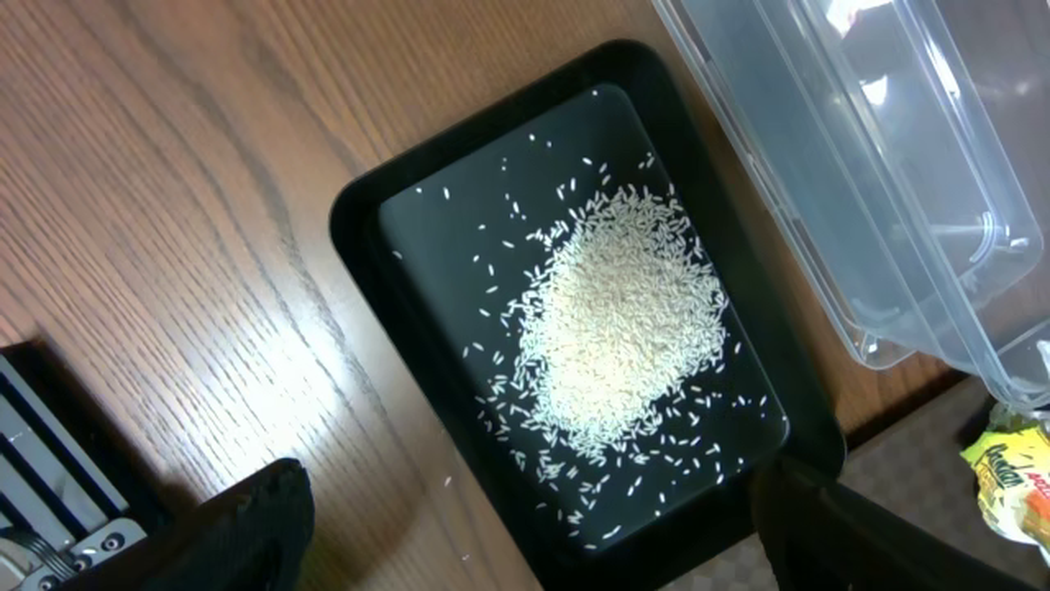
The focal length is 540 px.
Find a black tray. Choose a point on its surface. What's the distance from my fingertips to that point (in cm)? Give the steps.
Where the fingertips would meet: at (523, 484), depth: about 9.5 cm
Black tray: at (602, 109), depth: about 30.0 cm
Forward = object depth - fingertip depth = 30.0 - 9.5 = 20.5 cm
Right of the fingertips: about 4.3 cm
Down from the fingertips: about -13.9 cm
Total distance = sqrt(forward^2 + right^2 + down^2) = sqrt(20.5^2 + 4.3^2 + (-13.9)^2) = 25.1 cm
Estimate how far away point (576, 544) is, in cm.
32.8
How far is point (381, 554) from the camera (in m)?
0.320
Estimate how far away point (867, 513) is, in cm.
6.7
